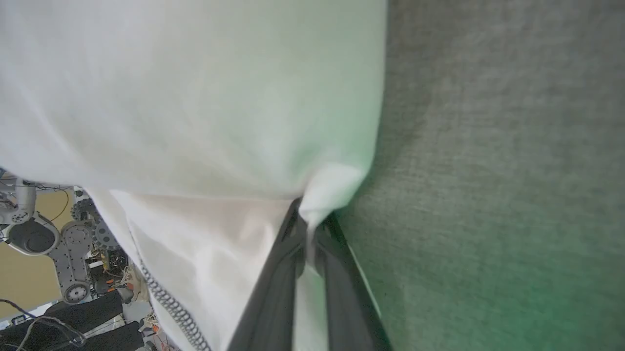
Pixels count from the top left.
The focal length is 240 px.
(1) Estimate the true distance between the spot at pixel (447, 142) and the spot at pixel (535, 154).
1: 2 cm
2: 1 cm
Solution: 1
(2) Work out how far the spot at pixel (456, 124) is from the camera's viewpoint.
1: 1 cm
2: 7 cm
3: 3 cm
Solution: 2
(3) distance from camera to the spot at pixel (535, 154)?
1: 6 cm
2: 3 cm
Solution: 1
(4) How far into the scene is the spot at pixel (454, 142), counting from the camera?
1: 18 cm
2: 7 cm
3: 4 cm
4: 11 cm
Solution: 2
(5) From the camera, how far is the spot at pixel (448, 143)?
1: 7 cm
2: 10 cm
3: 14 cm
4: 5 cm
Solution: 1
